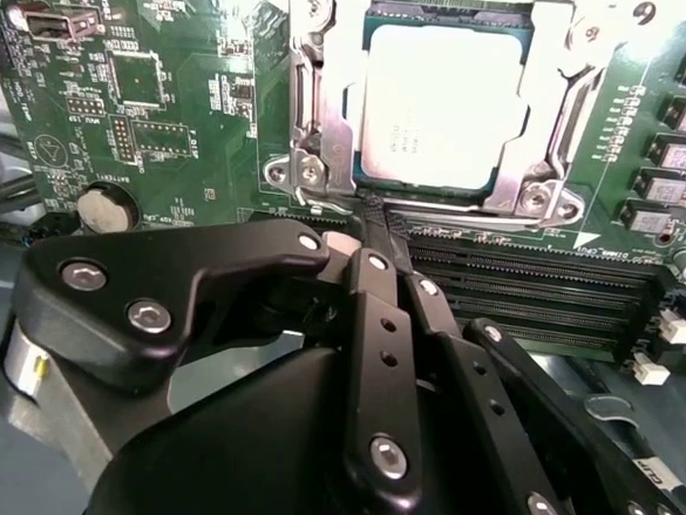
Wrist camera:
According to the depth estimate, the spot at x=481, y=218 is 15.1 centimeters from the camera.
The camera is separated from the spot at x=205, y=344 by 9.5 centimeters.
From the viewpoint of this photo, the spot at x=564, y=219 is 14.7 centimeters away.
